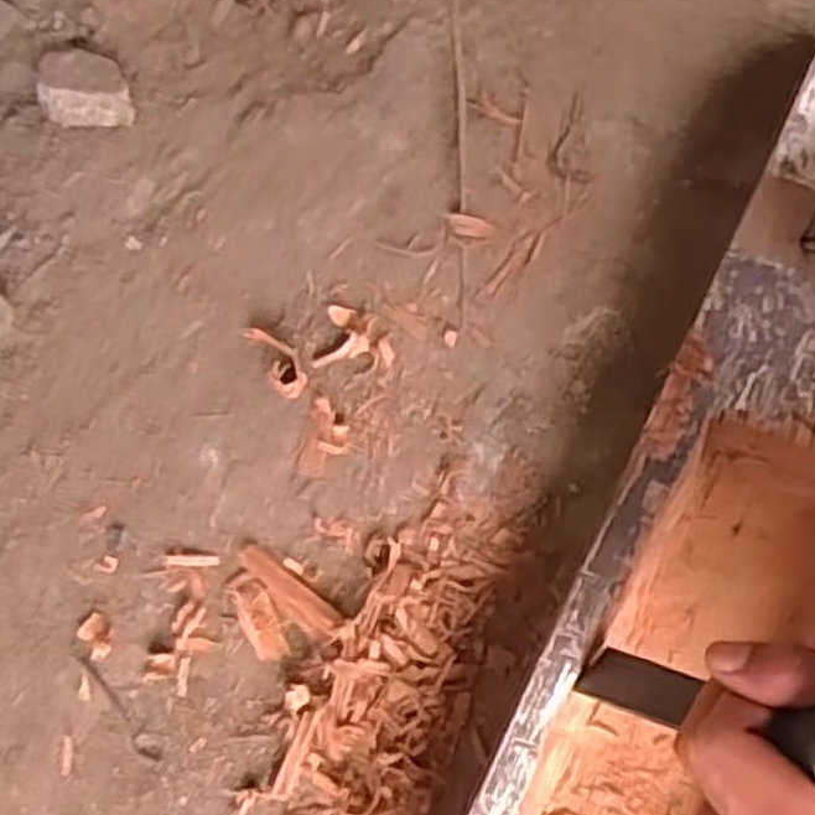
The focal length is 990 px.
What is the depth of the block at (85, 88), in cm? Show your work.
Opposite edges: (35, 88), (129, 88)
Real span ≈ 5.6 cm
Span in pixels = 129 - 35 = 94 px
Distance from the camera = focal length * real span / span in pixels = 990 * 5.6 / 94 = 59.0 cm
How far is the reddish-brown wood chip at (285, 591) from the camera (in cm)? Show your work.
Opposite edges: (240, 549), (336, 634)
Real span ≈ 6.7 cm
Span in pixels = sqrt((336 - 240)^2 + (634 - 549)^2) = 128 px
Distance from the camera = focal length * real span / span in pixels = 990 * 6.7 / 128 = 51.8 cm
